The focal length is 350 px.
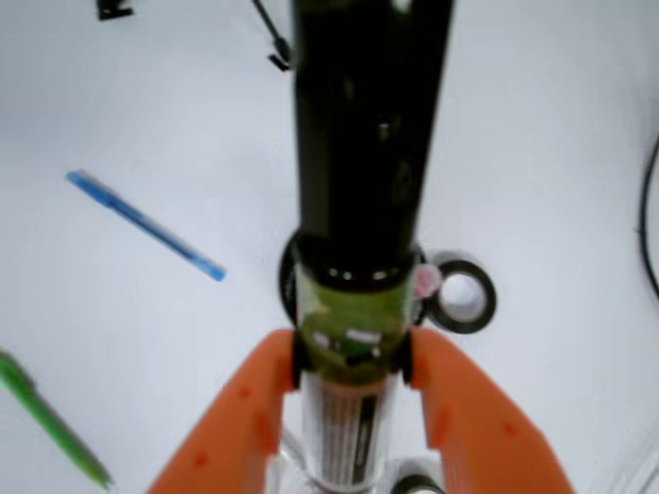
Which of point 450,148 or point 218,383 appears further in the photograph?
point 450,148

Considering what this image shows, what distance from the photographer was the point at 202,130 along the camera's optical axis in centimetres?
31.7

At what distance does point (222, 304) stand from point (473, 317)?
0.211m

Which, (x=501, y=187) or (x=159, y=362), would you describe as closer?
(x=159, y=362)

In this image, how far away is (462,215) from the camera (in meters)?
0.335

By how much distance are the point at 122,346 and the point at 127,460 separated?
3.28 inches

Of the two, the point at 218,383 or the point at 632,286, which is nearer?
the point at 218,383

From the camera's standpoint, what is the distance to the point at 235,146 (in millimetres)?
318

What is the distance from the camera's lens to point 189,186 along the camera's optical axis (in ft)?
1.000

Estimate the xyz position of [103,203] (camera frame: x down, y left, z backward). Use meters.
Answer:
(-0.040, 0.193, -0.286)

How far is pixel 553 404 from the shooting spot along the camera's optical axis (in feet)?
1.014

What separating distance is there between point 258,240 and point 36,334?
0.597ft

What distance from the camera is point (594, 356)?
324 millimetres

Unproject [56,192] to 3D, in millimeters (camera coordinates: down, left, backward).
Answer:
(-50, 235, -289)

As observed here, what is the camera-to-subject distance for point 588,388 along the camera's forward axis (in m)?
0.317

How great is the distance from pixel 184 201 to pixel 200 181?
2.2 cm

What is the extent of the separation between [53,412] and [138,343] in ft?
0.250

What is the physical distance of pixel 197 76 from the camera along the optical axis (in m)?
0.326

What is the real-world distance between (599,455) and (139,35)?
563 millimetres

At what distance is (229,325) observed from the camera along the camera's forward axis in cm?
28.6

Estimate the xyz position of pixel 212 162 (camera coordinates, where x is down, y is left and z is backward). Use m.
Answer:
(-0.081, 0.114, -0.312)
